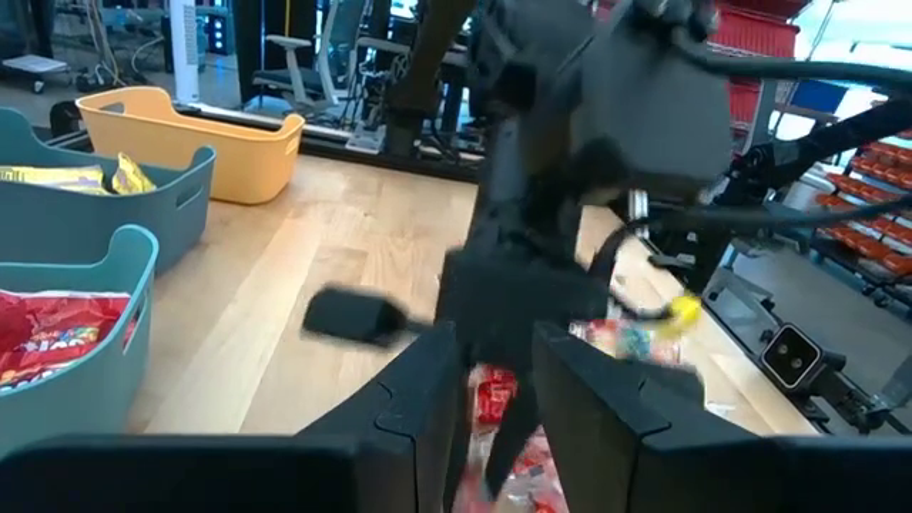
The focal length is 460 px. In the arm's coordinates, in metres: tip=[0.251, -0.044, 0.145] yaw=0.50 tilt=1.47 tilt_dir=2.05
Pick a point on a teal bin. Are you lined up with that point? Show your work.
Teal bin: at (77, 401)
Where the gripper would land if it went straight down: below the image
Offset right in the image ≈ -0.150 m
Offset up in the image ≈ 0.050 m
Image right, in the arm's axes = (cos(yaw), sin(yaw)) = (cos(0.50), sin(0.50)) = (0.878, 0.479)
Image up, in the arm's axes = (-sin(yaw), cos(yaw)) = (-0.479, 0.878)
Move = offset right · image right + offset up · image up = -0.150 · (0.878, 0.479) + 0.050 · (-0.479, 0.878) = (-0.156, -0.028) m
New position = tip + move = (0.251, -0.044) + (-0.156, -0.028) = (0.095, -0.072) m
Distance to move = √((-0.156)² + (-0.028)²) = 0.158 m
Lined up (within 0.02 m)? 0.158 ≥ 0.02, so no
